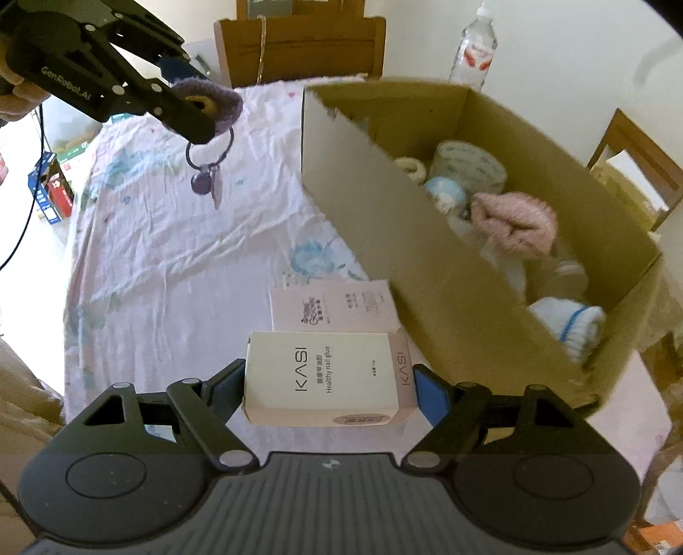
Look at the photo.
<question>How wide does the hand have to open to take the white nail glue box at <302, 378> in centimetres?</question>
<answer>4 centimeters</answer>
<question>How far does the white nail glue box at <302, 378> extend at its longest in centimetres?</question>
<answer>7 centimeters</answer>
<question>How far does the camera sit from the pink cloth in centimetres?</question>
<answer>19 centimeters</answer>
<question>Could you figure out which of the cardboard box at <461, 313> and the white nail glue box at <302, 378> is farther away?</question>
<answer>The cardboard box</answer>
